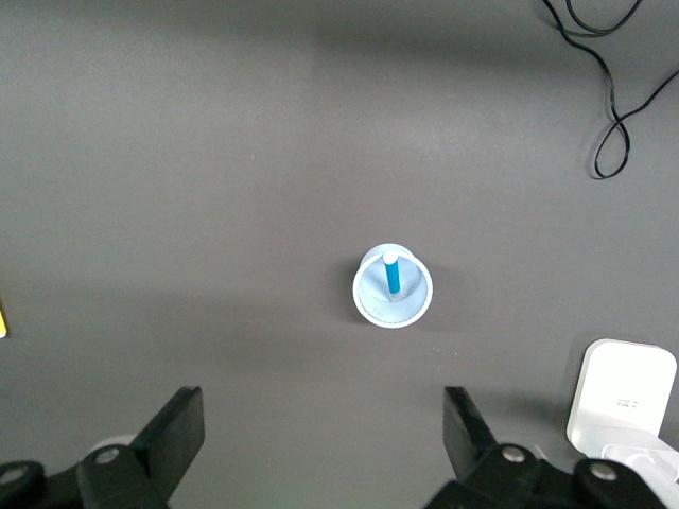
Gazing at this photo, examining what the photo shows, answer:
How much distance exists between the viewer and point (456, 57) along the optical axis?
51.7cm

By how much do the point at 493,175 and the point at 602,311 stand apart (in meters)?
0.243

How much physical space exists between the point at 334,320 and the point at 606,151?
42.3cm

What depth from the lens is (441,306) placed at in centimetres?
56.8

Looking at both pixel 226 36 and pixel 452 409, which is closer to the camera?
pixel 452 409

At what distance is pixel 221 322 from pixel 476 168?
41.0 cm

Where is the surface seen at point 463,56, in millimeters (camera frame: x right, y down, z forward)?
(153, -253, 517)

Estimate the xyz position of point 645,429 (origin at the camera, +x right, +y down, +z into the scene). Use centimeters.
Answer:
(42.4, 24.3, 56.9)

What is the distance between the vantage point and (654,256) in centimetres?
54.8

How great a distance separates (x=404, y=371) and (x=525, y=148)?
1.127 feet

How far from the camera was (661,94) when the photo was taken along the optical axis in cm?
51.6

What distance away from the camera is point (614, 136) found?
525 mm

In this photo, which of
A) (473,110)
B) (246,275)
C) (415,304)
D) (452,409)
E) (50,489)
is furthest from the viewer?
(246,275)

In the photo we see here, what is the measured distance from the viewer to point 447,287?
564 mm

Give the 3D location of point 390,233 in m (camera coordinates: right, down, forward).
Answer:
(0.066, -0.030, 0.555)

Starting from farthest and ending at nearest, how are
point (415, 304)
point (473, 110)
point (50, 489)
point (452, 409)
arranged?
point (473, 110), point (415, 304), point (452, 409), point (50, 489)

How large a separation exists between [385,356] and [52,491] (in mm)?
507

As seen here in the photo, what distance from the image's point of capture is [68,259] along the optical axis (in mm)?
576

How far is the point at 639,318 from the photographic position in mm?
562

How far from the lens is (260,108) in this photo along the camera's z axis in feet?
1.754

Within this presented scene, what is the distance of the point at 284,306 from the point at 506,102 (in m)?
0.400

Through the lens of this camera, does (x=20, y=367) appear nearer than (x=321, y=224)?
No

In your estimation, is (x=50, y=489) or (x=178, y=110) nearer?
(x=50, y=489)
